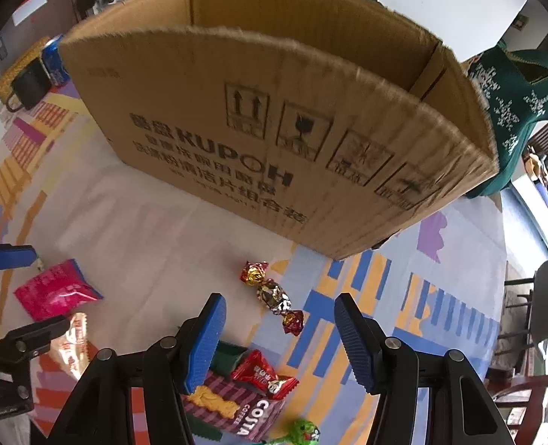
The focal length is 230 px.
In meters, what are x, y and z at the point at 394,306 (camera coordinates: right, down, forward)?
(0.107, 0.074, 0.176)

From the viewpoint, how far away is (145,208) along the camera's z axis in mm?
182

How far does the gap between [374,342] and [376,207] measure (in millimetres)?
55

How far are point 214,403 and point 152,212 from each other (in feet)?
0.522

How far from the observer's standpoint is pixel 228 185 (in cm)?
13.8

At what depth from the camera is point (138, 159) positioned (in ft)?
0.537

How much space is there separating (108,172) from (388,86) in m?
0.245

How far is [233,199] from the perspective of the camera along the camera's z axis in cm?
15.7

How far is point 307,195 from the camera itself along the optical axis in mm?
110

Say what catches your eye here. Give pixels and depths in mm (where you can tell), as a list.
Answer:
- Costa Coffee packet (236, 409): 119 mm
- pink packet (53, 292)
- green lollipop (305, 433): 113 mm
- black mug (31, 85)
- red candy (264, 377): 133 mm

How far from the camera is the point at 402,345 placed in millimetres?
66

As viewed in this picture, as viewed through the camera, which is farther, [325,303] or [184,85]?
[325,303]

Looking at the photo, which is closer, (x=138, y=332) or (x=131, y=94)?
(x=131, y=94)

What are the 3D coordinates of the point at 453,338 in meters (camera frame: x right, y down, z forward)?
(0.190, 0.120, 0.167)

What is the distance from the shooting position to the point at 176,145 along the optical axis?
0.118 m

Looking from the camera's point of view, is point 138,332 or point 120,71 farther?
point 138,332

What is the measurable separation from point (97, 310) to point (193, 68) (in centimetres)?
19.4

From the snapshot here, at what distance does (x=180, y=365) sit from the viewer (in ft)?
0.211
